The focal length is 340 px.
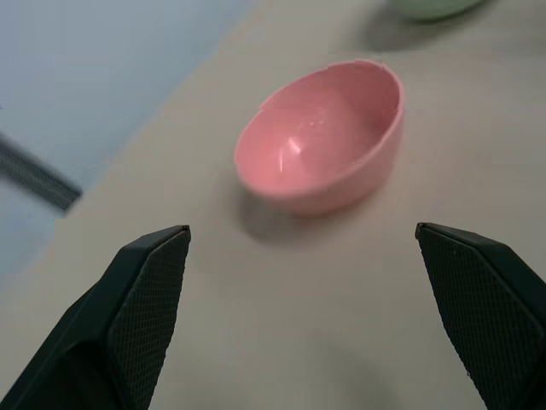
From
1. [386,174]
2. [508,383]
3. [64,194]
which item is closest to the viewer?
[508,383]

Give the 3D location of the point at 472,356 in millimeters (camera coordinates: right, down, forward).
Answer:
(45, 34, 75)

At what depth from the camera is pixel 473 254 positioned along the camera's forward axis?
0.074 m

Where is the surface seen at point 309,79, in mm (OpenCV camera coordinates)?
(30, -106, 282)

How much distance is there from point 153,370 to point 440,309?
2.89 inches

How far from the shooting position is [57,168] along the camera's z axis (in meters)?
0.664

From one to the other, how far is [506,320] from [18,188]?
0.776 meters

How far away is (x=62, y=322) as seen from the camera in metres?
0.060

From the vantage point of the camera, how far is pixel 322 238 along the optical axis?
9.73 inches

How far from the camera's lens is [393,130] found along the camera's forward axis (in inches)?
8.40

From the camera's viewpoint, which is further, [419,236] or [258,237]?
[258,237]

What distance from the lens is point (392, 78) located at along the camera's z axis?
0.229 metres

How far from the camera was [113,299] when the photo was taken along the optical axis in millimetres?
61

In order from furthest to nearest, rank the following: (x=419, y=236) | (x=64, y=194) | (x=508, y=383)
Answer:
(x=64, y=194) → (x=419, y=236) → (x=508, y=383)

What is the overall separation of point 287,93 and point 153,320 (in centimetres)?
25.3

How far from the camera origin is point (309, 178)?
0.920 ft

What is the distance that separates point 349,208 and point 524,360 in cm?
19.0

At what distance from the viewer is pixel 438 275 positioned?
3.55 inches

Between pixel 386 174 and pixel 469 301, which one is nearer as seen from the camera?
pixel 469 301

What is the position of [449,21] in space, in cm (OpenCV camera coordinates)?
(16.4, -17.2, 31.0)

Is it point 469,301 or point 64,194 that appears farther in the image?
point 64,194

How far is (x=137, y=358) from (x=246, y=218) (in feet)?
0.790
